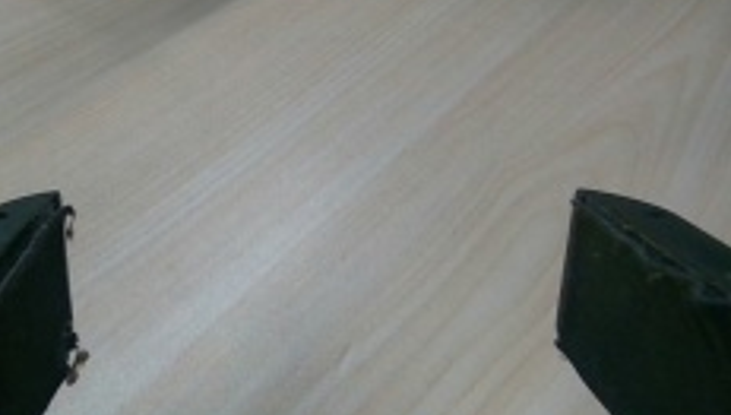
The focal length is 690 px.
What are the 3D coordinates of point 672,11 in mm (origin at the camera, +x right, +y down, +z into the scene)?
(124, -81, 300)

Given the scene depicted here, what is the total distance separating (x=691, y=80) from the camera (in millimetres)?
273

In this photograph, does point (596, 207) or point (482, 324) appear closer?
point (596, 207)

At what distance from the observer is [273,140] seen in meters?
0.206

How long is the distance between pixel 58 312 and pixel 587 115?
0.659 ft

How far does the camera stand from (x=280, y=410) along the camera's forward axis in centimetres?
15.9

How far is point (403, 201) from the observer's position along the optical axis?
0.204m

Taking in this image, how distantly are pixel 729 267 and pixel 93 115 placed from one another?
170 mm

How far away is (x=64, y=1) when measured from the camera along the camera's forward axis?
22.0 centimetres

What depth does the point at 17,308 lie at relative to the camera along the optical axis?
2.95 inches

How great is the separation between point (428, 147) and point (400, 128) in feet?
0.035

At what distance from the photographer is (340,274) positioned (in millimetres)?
185

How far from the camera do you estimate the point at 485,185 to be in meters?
0.216

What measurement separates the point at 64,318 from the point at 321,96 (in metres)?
0.143

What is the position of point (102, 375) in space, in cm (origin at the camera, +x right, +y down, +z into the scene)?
(-6.1, 3.9, 15.3)

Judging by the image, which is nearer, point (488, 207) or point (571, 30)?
point (488, 207)

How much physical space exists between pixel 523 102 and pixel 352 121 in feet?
0.205

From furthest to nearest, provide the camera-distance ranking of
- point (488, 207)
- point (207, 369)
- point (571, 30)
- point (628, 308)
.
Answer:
point (571, 30), point (488, 207), point (207, 369), point (628, 308)

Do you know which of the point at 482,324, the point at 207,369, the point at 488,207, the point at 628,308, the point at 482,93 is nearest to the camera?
the point at 628,308

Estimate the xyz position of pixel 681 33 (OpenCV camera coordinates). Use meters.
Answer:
(0.124, -0.070, 0.291)

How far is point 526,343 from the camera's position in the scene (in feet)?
0.617

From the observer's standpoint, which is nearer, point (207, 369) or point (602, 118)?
point (207, 369)

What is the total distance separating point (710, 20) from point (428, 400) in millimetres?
219
